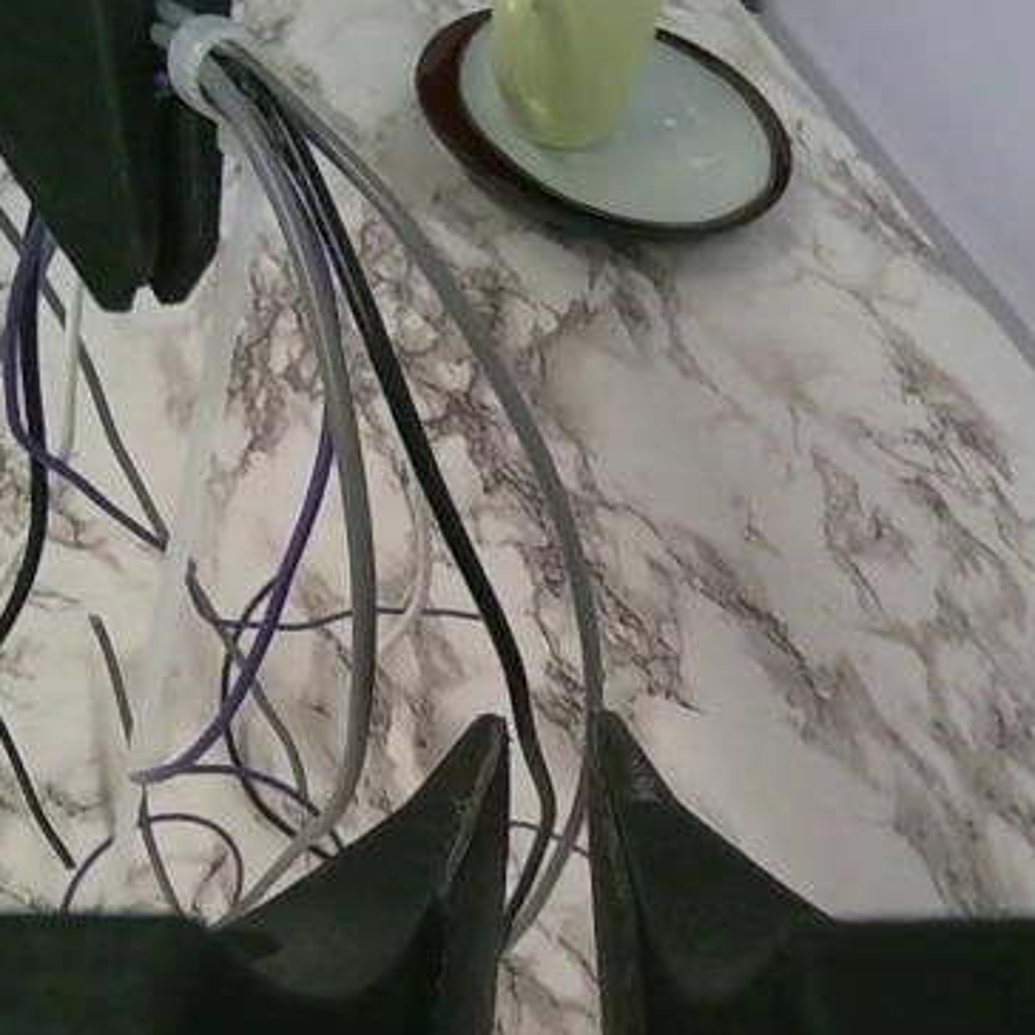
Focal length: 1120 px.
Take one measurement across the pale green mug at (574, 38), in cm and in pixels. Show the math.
True span ~ 7.6 cm
Edge pixels: (493, 38), (652, 38)
Span in the image = 652 - 493 = 159 px
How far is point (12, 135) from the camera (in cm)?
13.8
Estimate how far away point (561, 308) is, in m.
0.53
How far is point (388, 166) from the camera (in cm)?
56.2
